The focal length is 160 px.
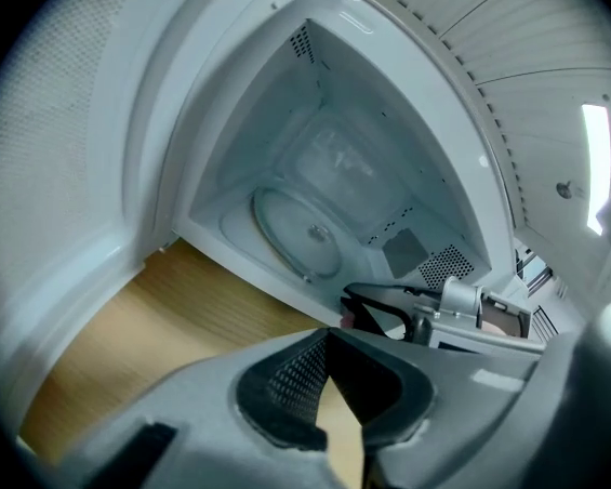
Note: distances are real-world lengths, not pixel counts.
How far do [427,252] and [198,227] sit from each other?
0.308 meters

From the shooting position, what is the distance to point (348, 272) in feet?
0.887

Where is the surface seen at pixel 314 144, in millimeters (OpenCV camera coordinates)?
(14, -207, 308)

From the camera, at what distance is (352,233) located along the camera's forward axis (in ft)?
1.276

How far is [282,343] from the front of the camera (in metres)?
0.082

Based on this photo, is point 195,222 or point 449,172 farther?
point 195,222

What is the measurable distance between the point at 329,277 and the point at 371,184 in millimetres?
237

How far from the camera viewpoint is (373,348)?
69 millimetres

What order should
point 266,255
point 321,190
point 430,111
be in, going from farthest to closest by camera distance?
point 321,190
point 266,255
point 430,111

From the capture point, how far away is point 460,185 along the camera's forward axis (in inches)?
3.40

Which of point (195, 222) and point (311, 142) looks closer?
point (195, 222)

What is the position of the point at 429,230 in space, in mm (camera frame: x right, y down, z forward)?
(218, -26, 240)

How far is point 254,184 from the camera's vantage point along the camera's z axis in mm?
242

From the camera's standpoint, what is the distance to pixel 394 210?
35.1 cm

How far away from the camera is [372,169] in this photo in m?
0.314

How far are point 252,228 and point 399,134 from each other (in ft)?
0.753
